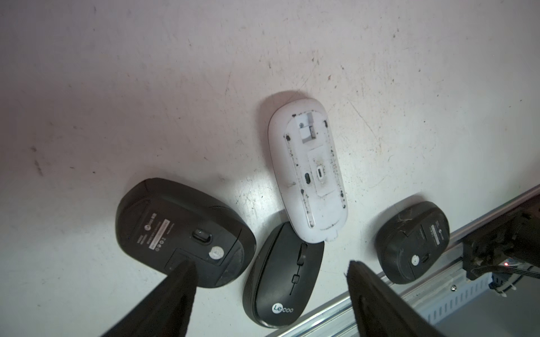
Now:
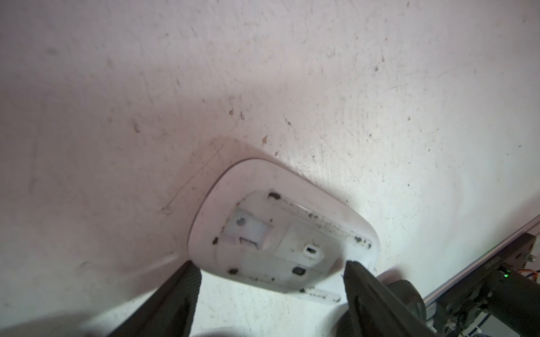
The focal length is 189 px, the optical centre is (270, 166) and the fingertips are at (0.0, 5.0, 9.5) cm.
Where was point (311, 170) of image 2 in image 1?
[356, 100]
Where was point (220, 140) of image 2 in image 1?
[306, 76]
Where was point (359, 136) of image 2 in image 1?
[385, 80]
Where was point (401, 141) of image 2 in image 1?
[415, 86]
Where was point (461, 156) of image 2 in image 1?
[466, 103]
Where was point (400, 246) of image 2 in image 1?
[423, 173]
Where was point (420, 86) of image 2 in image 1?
[425, 48]
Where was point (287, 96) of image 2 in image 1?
[341, 51]
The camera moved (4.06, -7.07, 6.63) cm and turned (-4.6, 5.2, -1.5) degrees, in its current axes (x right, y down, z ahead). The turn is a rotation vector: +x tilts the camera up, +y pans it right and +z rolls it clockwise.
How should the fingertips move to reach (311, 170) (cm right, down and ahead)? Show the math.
In image 1: (356, 100)
Lens distortion: small, but non-square pixels can throw off triangulation
Depth ≈ 10.9 cm
Right of the camera = (x - centre x) × depth / focal length = (311 - 270) × 10.9 / 189 = 2.4 cm
Down from the camera = (y - centre y) × depth / focal length = (170 - 166) × 10.9 / 189 = 0.2 cm
From the fingertips = (right, down, depth) - fingertips = (2.4, 0.2, 10.9) - (0.0, 5.0, 9.5) = (2.4, -4.8, 1.4) cm
Would closing now pinch that exact spot? no
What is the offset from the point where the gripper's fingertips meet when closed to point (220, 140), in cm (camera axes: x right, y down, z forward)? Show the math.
In image 1: (306, 76)
Lens distortion: small, but non-square pixels can throw off triangulation
Depth ≈ 8.7 cm
Right of the camera = (x - centre x) × depth / focal length = (220 - 270) × 8.7 / 189 = -2.3 cm
Down from the camera = (y - centre y) × depth / focal length = (140 - 166) × 8.7 / 189 = -1.2 cm
From the fingertips = (right, down, depth) - fingertips = (-2.3, -1.2, 8.7) - (0.0, 5.0, 9.5) = (-2.3, -6.2, -0.8) cm
Would closing now pinch that exact spot? no
